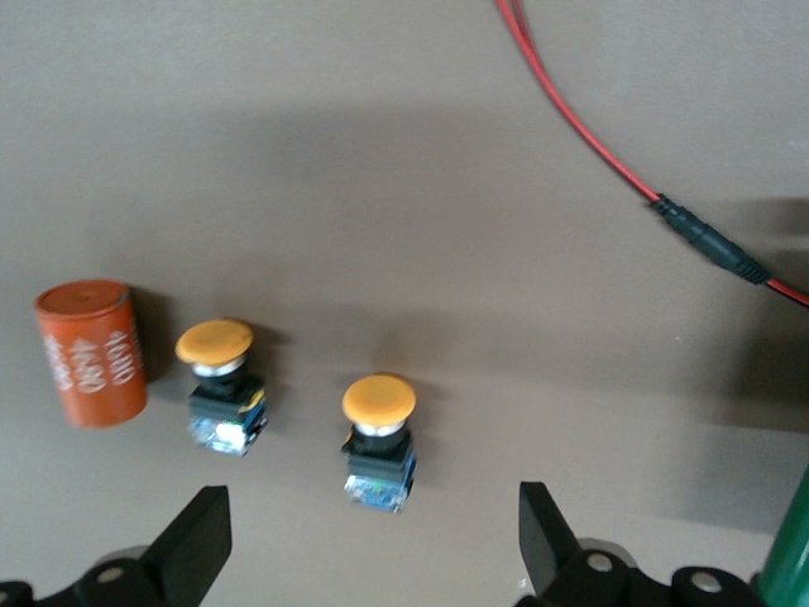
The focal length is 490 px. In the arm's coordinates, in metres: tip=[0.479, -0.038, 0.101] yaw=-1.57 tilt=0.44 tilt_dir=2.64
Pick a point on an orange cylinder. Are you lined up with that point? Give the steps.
Orange cylinder: at (85, 316)
Spot straight below the gripper: (435, 331)
Error right in the picture ≈ -0.187 m
Error up in the picture ≈ 0.009 m
Picture right, in the arm's axes = (cos(yaw), sin(yaw)) = (cos(-1.57), sin(-1.57)) = (0.001, -1.000)
Picture up, in the arm's axes = (-sin(yaw), cos(yaw)) = (1.000, 0.001)
Move = error right × picture right + error up × picture up = -0.187 × (0.001, -1.000) + 0.009 × (1.000, 0.001) = (0.009, 0.187) m
Goal = tip + move = (0.479, -0.038) + (0.009, 0.187) = (0.488, 0.149) m
Distance to move = √(0.009² + 0.187²) = 0.187 m
Lined up (within 0.02 m)? 0.187 ≥ 0.02, so no
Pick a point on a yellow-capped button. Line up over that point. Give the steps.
Yellow-capped button: at (377, 401)
Spot straight below the gripper: (435, 331)
Error right in the picture ≈ -0.027 m
Error up in the picture ≈ -0.033 m
Picture right, in the arm's axes = (cos(yaw), sin(yaw)) = (cos(-1.57), sin(-1.57)) = (0.001, -1.000)
Picture up, in the arm's axes = (-sin(yaw), cos(yaw)) = (1.000, 0.001)
Move = error right × picture right + error up × picture up = -0.027 × (0.001, -1.000) + (-0.033) × (1.000, 0.001) = (-0.033, 0.027) m
Goal = tip + move = (0.479, -0.038) + (-0.033, 0.027) = (0.446, -0.011) m
Distance to move = √((-0.033)² + 0.027²) = 0.043 m
Lined up already (within 0.02 m)? 0.043 ≥ 0.02, so no
